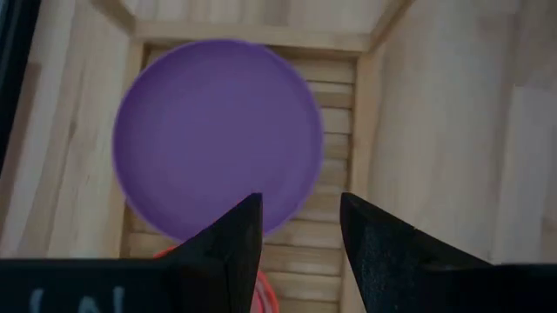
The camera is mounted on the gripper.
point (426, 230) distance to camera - 0.292 m.
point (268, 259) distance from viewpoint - 0.287 m.
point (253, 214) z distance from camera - 0.086 m.
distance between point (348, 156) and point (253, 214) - 0.222 m.
